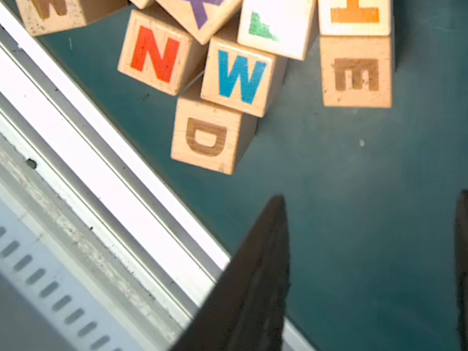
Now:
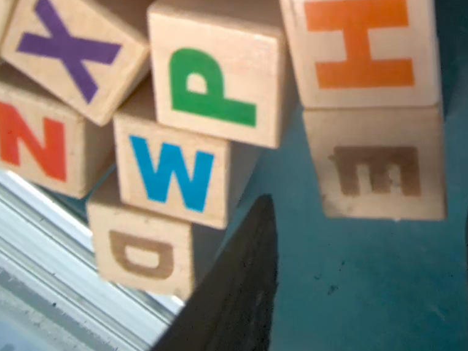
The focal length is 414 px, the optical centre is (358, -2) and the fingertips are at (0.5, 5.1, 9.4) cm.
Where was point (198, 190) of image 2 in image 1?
[252, 88]
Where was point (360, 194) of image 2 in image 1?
[345, 89]
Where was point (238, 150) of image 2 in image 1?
[280, 62]
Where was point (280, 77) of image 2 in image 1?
[311, 18]
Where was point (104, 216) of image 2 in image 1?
[188, 107]
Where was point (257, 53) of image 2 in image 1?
[301, 3]
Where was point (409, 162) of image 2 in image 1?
[373, 69]
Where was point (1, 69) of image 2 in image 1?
[151, 7]
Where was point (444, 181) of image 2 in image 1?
[392, 84]
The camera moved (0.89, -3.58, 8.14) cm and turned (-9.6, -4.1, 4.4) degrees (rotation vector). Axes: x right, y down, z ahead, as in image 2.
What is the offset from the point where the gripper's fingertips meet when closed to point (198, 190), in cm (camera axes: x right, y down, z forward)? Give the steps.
Match in image 1: (252, 88)
Lens distortion: small
Without the rotation = (252, 88) rotated by (9.6, 4.1, -4.4) degrees = (289, 23)
Disparity in y = 23 - 190 = -167 px
Pixels from centre = 23 - (-2) = 25 px
Depth = (focal length * move down - pixels from centre * move ahead) / disparity = (414 * (-3.58) - 25 * 8.14) / (-167) = (-1482.12 - 203.5) / (-167) = -1685.62 / (-167) = 10.1 cm
Right of the camera: about -3.9 cm
Down from the camera: about 4.4 cm
From the fingertips = (right, down, depth) - fingertips = (-3.9, 4.4, 10.1) - (0.5, 5.1, 9.4) = (-4.4, -0.7, 0.7) cm
Is that point where the fingertips would close? maybe
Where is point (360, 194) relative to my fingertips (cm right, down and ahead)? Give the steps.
Match in image 1: (345, 89)
Lens distortion: small
Without the rotation = (345, 89) rotated by (9.6, 4.1, -4.4) degrees = (379, 18)
Disparity in y = 18 - 194 = -176 px
Pixels from centre = 18 - (-2) = 20 px
Depth = (focal length * move down - pixels from centre * move ahead) / disparity = (414 * (-3.58) - 20 * 8.14) / (-176) = (-1482.12 - 162.8) / (-176) = -1644.92 / (-176) = 9.3 cm
Right of the camera: about 0.0 cm
Down from the camera: about 4.1 cm
From the fingertips = (right, down, depth) - fingertips = (0.0, 4.1, 9.3) - (0.5, 5.1, 9.4) = (-0.5, -1.0, -0.1) cm
Is that point where the fingertips would close? yes
